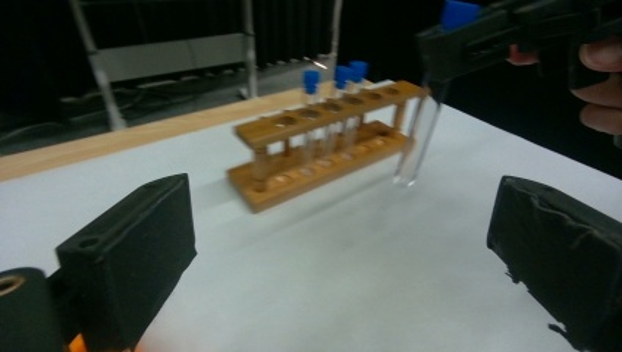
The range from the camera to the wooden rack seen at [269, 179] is thirty-five centimetres.
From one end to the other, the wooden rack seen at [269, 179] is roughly twenty-four centimetres.
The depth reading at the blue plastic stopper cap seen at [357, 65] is thirty-four centimetres.
